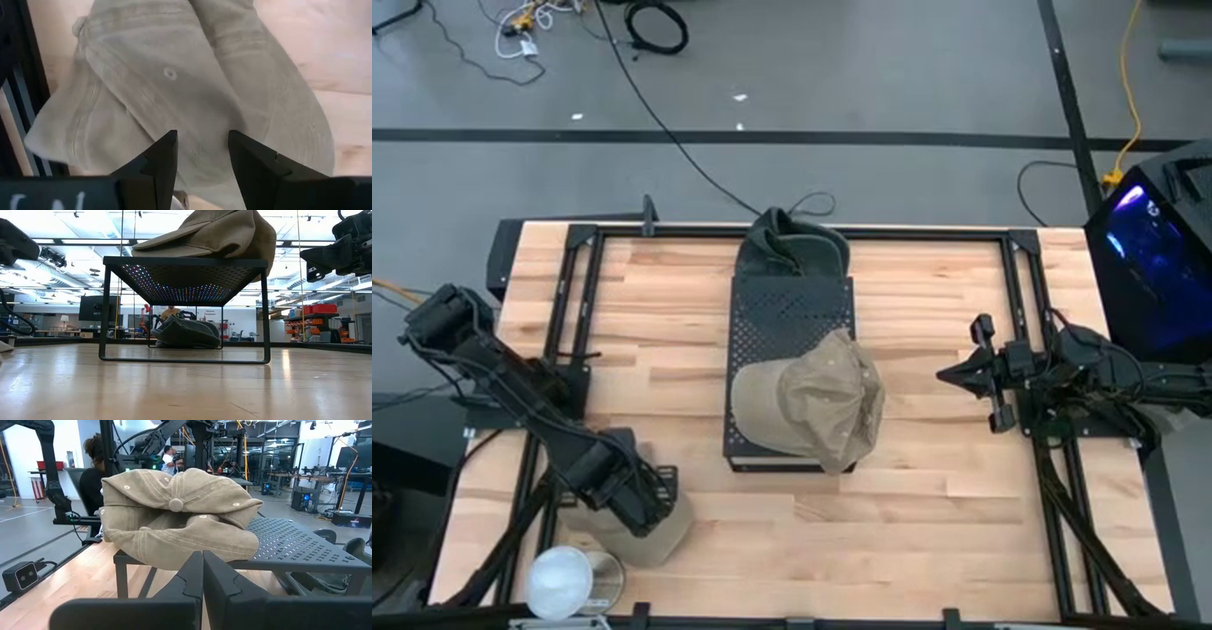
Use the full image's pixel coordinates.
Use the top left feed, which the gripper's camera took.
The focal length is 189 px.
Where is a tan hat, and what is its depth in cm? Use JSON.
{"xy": [174, 87], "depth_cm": 12.1}
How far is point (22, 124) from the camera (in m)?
0.159
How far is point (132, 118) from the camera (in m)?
0.132
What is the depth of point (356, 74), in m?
0.140
